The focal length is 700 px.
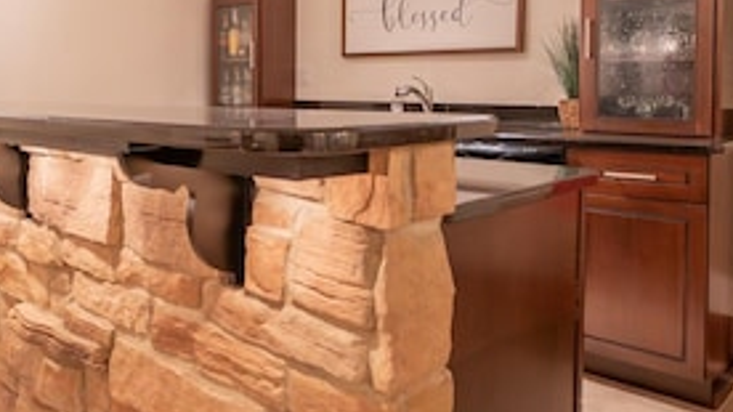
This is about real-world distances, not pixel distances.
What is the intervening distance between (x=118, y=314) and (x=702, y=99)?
2348 millimetres

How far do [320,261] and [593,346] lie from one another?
221 centimetres

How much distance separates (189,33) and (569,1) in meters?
2.41

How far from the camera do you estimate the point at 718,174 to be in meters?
2.82

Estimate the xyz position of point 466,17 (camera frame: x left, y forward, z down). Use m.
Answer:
(-0.52, 3.83, -1.04)

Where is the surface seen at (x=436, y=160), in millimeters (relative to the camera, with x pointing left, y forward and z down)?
(-99, 1109, -75)

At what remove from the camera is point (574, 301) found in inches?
67.4

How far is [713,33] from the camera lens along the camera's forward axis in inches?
112

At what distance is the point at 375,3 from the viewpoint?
13.6 feet

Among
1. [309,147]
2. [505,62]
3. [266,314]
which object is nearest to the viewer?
[309,147]

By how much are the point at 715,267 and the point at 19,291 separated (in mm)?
2419

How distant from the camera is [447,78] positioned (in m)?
3.98

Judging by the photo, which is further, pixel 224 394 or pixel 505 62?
pixel 505 62

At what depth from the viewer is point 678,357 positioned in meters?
2.86

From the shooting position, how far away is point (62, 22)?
3773 mm

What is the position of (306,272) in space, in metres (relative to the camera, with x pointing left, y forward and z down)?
(0.10, 1.12, 0.10)

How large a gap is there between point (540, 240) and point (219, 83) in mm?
3577

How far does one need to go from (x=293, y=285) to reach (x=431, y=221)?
0.78ft

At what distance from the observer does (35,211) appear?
1628 mm

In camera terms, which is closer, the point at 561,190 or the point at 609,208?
the point at 561,190

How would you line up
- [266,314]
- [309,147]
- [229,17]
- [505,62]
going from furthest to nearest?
[229,17]
[505,62]
[266,314]
[309,147]

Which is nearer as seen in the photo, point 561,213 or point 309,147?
point 309,147

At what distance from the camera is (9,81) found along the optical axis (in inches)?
141
